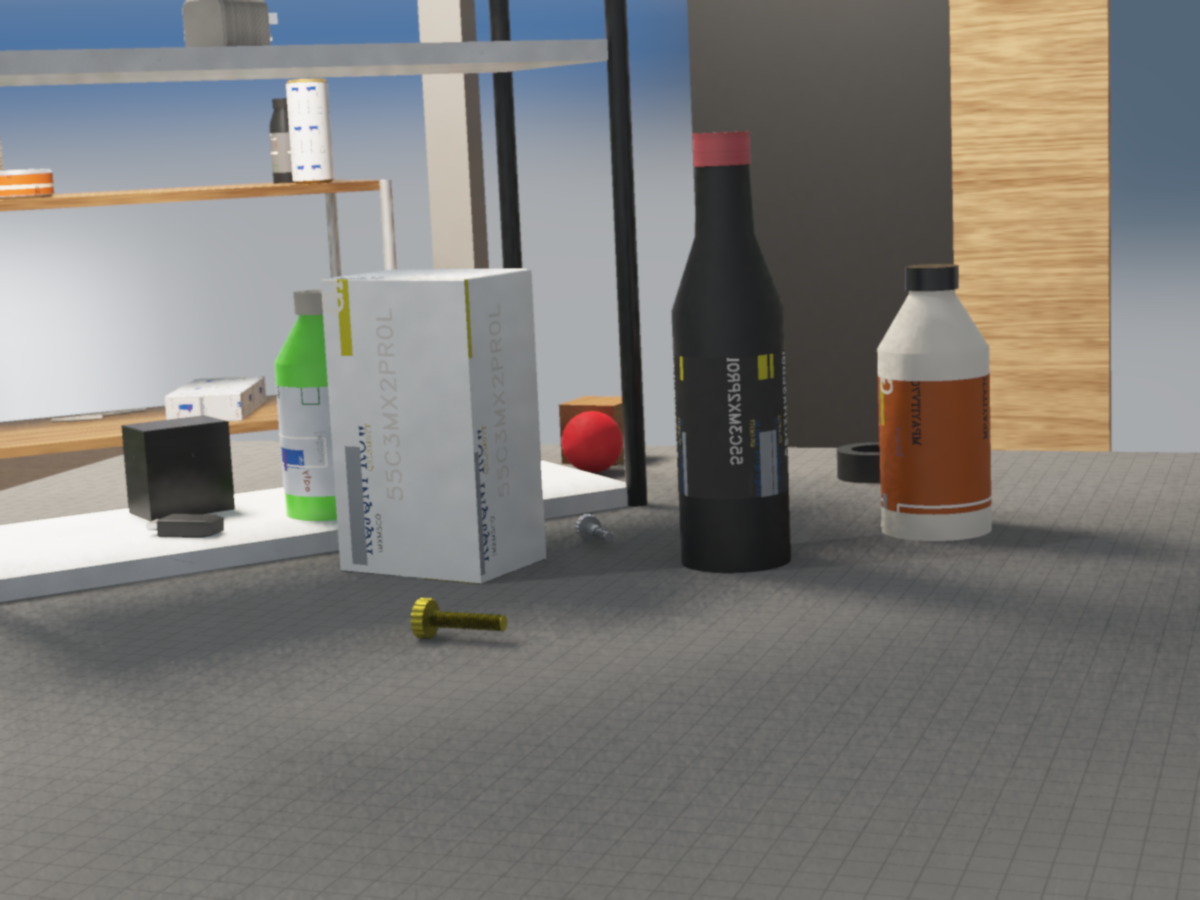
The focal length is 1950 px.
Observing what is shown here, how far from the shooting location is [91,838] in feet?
2.223

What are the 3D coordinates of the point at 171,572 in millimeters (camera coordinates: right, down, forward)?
(-240, 69, 1092)

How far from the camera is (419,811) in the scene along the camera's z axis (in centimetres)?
68.9

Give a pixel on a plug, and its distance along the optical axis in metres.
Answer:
(227, 23), 1.127 metres

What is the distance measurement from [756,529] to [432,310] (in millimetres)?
206

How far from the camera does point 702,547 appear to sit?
1040mm

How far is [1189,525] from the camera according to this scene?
1101 millimetres

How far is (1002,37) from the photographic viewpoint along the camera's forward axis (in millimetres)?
3022

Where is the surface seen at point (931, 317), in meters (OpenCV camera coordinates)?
(0.184, -0.074, 1.083)

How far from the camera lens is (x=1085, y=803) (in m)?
0.667

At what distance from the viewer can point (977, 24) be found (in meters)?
3.032

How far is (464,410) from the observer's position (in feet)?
3.355

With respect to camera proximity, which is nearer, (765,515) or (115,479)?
(765,515)

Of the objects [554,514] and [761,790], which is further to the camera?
[554,514]

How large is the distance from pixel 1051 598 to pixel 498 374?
310 millimetres

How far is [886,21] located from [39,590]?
96.25 inches

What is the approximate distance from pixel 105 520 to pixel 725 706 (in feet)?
1.774

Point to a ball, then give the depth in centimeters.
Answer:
[592,442], 133.7 centimeters

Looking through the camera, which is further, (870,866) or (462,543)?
(462,543)
